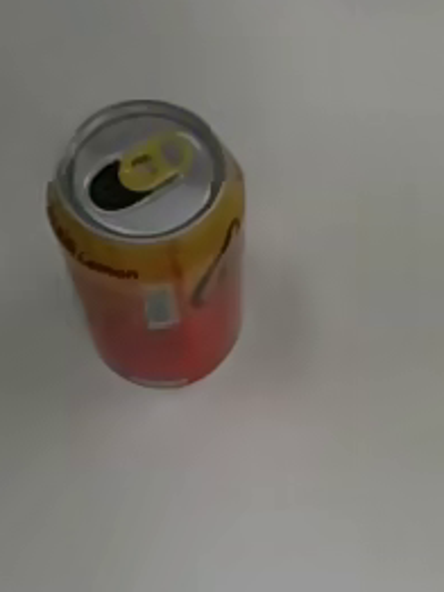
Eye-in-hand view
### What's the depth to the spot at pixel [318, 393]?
Approximately 15.1 inches.

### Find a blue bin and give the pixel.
I can't tell, because I don't see any blue bin.

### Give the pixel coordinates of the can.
[150, 241]

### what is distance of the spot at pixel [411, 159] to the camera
Approximately 17.3 inches.

